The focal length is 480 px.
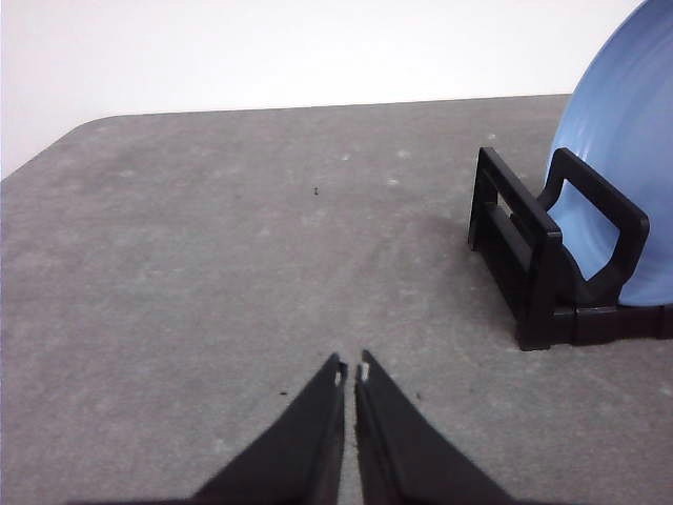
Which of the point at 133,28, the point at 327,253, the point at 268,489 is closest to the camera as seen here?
the point at 268,489

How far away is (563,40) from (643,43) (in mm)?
376

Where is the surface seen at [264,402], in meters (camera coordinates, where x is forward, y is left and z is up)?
(0.256, 0.046, -0.081)

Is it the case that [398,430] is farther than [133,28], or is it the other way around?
[133,28]

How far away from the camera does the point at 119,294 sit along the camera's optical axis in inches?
13.46

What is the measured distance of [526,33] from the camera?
2.137 feet

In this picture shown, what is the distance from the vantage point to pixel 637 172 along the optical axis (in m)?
0.32

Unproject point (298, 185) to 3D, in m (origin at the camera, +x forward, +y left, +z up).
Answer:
(0.479, 0.052, 0.066)

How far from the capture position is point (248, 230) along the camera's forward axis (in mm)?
409

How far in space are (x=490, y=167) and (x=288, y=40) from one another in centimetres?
44.5

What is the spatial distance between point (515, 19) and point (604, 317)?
1.689ft

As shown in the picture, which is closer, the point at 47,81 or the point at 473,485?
the point at 473,485

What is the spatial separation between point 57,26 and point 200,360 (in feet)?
1.95

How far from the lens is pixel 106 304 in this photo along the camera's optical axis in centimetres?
33.3

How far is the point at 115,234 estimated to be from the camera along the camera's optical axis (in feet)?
1.36

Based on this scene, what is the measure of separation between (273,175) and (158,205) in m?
0.12

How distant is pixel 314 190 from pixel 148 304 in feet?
0.65

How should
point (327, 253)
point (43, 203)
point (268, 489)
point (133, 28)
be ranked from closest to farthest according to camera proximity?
point (268, 489), point (327, 253), point (43, 203), point (133, 28)

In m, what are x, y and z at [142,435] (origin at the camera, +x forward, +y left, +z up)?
(0.243, 0.105, -0.093)

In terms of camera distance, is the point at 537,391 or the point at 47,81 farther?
the point at 47,81

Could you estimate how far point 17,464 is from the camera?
0.23m

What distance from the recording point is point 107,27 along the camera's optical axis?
64.3 centimetres

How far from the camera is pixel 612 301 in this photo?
0.889 ft
